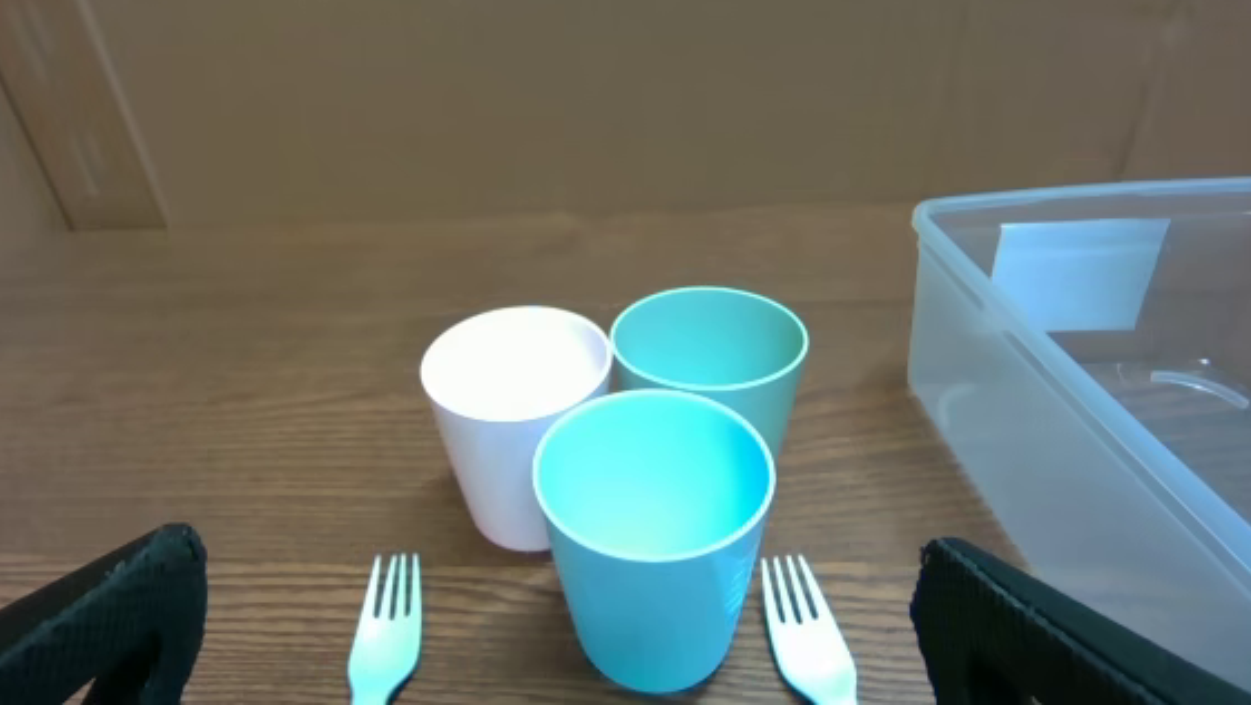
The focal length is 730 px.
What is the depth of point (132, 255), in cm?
61.3
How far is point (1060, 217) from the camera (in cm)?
34.3
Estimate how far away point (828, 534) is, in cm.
30.5
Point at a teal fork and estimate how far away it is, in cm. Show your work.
Position in the image: (389, 630)
Opposite edges: (361, 625), (420, 637)
Size in the image = √((420 - 361)² + (637 - 625)²) = 60 px
Actual size ≈ 2.4 cm
Depth = focal length · actual size / size in the image = 730 · 2.4 / 60 = 29.2 cm
